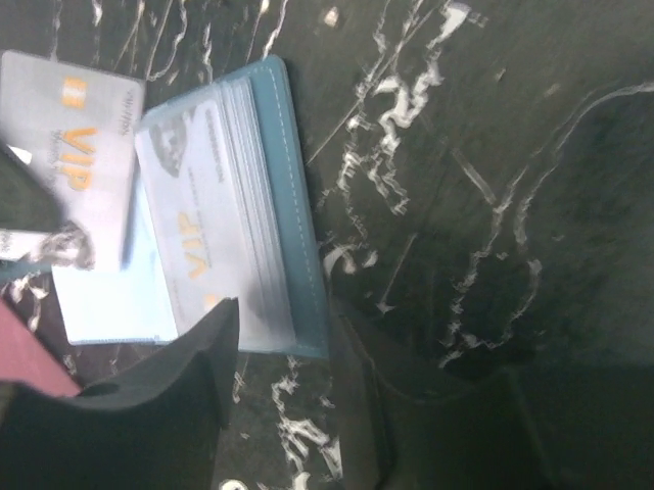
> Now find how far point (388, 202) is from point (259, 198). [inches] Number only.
1.8
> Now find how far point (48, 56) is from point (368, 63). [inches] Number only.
7.2
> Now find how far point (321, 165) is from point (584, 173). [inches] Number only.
2.9
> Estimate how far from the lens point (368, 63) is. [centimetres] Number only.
13.2
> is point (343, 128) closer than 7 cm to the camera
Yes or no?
no
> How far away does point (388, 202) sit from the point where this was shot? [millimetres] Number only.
138
